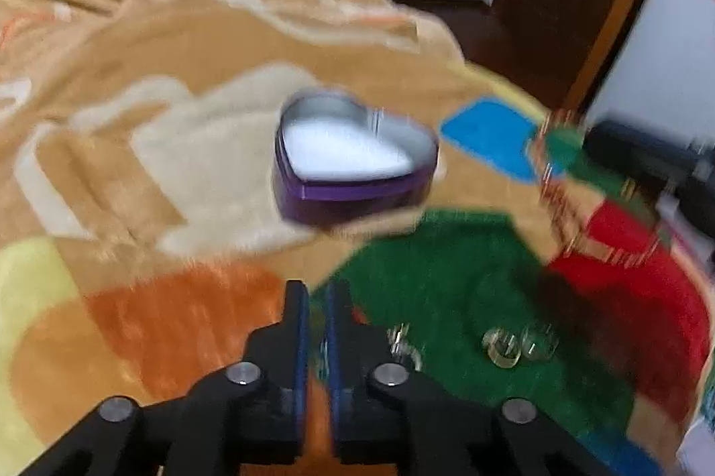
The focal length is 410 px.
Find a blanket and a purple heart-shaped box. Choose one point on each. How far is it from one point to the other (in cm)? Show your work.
Blanket: at (141, 179), depth ~ 23.2 cm
Purple heart-shaped box: at (346, 161), depth ~ 24.6 cm
Offset across the image ~ 12.3 cm
Depth offset = 24.6 - 23.2 = 1.4 cm
Straight-line distance = sqrt(offset across the image**2 + depth offset**2) = sqrt(12.3**2 + 1.4**2) = 12.4 cm
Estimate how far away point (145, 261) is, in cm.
17.5
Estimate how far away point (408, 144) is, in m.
0.25
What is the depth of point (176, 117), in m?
0.28
